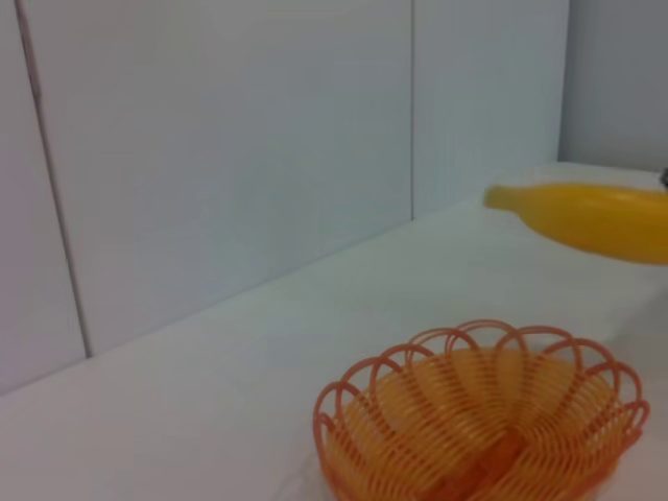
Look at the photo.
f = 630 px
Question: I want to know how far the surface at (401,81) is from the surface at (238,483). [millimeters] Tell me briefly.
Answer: Close to 423 millimetres.

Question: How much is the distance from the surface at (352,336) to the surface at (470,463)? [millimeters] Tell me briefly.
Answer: Best guess: 160 millimetres.

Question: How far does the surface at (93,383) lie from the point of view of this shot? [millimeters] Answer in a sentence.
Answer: I'd say 419 millimetres.

